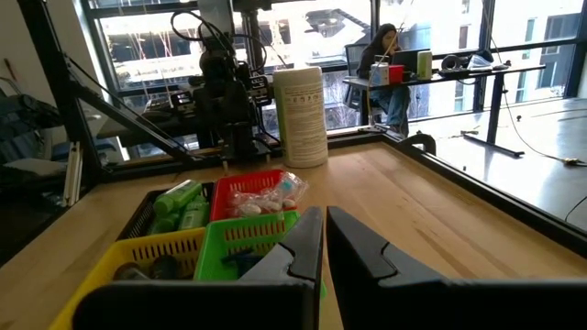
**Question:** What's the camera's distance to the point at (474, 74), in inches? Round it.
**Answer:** Looks like 100 in.

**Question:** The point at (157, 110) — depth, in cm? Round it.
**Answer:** Looks like 106 cm.

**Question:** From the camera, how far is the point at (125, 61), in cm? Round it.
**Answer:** I'd estimate 322 cm.

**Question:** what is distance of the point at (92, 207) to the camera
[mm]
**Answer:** Its depth is about 569 mm.

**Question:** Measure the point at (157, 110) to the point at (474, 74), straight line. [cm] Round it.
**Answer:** Straight line: 258 cm.

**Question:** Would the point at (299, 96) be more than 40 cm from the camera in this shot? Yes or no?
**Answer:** Yes.

